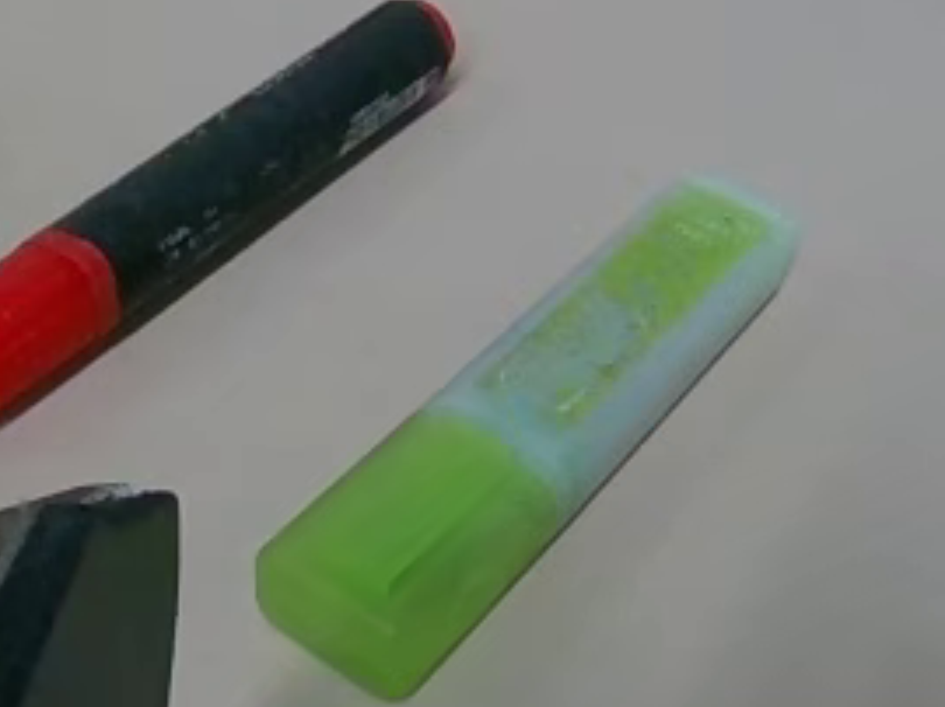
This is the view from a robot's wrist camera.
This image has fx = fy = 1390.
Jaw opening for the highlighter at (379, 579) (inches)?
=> 0.9 inches
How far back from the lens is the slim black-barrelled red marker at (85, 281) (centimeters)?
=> 19.0 centimeters
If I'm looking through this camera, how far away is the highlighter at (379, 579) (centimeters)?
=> 16.3 centimeters
